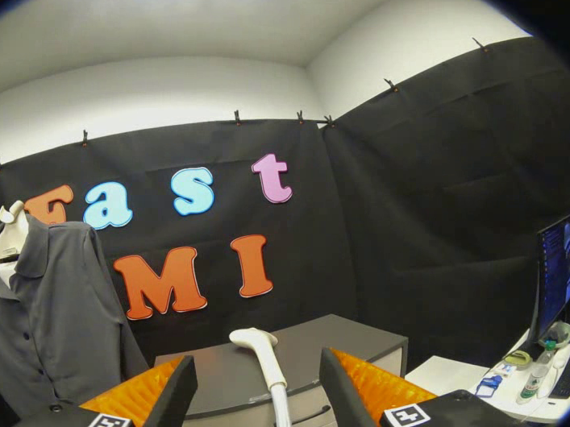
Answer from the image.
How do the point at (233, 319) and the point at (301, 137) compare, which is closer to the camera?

point at (233, 319)

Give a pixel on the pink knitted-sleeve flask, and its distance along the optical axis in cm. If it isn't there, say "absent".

absent

